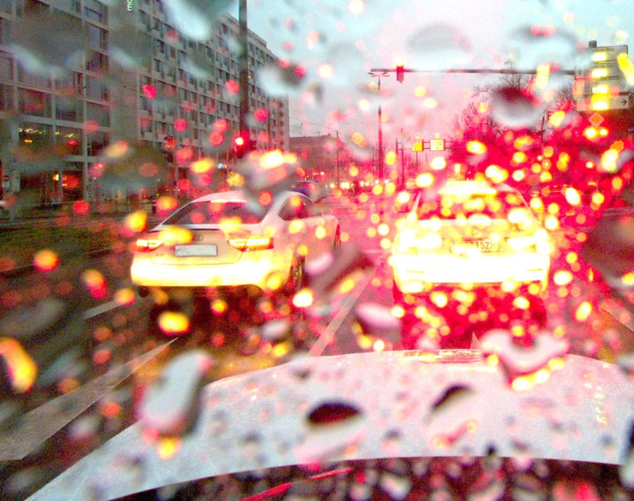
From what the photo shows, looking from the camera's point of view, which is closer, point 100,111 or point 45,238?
point 45,238

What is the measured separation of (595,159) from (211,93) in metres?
64.3

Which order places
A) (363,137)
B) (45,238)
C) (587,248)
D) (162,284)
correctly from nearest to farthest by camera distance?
1. (587,248)
2. (162,284)
3. (45,238)
4. (363,137)

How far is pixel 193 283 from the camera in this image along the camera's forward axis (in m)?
5.73

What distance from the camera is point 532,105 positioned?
14808 millimetres

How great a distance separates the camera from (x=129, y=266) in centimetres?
593

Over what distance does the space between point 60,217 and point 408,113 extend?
4998 centimetres

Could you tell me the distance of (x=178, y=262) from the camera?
579 centimetres

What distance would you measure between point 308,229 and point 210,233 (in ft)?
5.03

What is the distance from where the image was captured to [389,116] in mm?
66191

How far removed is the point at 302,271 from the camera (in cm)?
620

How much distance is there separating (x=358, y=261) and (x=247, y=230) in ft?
4.56

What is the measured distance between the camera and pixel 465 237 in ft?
15.8

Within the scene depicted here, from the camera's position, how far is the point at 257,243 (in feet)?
18.7

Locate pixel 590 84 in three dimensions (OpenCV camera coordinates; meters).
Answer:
(9.26, -5.48, 13.71)

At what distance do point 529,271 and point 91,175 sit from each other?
6382 cm

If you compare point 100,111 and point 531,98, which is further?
point 100,111

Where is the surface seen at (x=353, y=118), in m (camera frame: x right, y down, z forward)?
(3.88, -13.48, 47.79)

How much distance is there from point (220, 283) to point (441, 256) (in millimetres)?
2455

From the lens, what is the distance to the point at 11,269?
30.8ft

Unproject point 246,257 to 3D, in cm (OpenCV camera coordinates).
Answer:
(-71, 4, 570)

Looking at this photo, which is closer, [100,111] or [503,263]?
[503,263]

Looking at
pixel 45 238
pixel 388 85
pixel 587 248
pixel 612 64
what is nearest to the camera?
pixel 587 248
